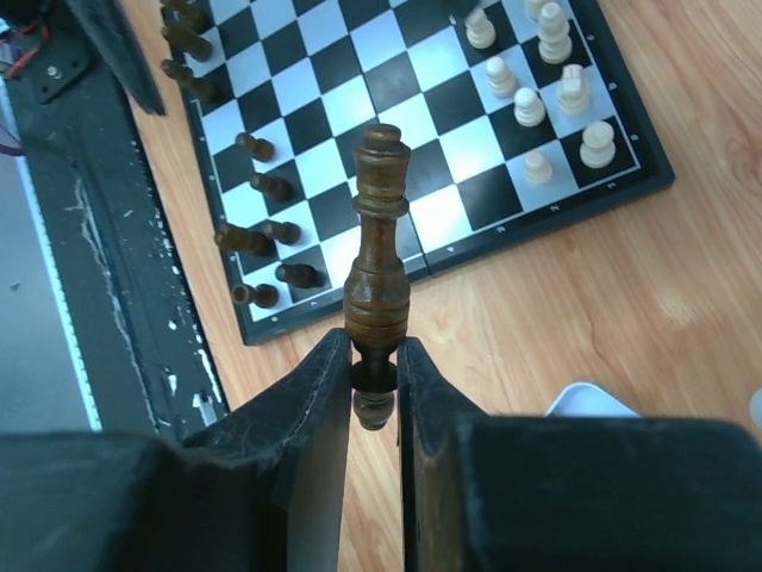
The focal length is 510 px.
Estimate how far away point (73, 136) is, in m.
0.45
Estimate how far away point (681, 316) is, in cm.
27.4
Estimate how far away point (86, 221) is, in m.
0.43
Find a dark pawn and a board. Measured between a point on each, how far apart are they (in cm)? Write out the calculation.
Dark pawn: pixel (247, 294), depth ≈ 31.8 cm
Board: pixel (320, 68), depth ≈ 34.6 cm
Difference across the image ≈ 15.8 cm
Depth difference = 34.6 - 31.8 = 2.8 cm
Distance = √(difference across the image² + depth difference²) = √(15.8² + 2.8²) = 16.0 cm
